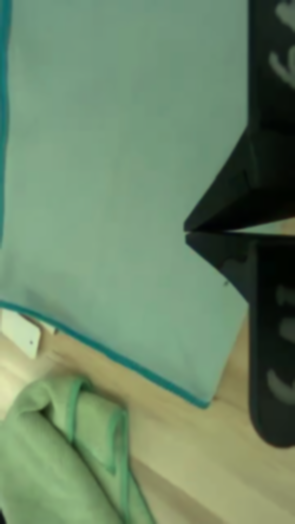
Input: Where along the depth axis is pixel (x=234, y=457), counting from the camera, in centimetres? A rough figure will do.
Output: 18 centimetres
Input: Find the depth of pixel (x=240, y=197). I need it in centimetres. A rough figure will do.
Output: 6 centimetres
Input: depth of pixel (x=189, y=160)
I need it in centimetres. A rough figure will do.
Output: 15 centimetres
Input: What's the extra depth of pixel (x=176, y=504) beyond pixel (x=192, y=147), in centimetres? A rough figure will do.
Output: 7 centimetres
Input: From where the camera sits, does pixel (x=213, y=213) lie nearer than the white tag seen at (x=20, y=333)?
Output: yes
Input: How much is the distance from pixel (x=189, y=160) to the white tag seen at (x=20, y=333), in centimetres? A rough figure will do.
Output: 21 centimetres
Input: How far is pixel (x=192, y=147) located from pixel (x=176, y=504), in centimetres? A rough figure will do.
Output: 27 centimetres
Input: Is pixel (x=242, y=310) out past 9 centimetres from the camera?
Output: yes
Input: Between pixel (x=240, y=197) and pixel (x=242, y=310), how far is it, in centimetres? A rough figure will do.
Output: 11 centimetres
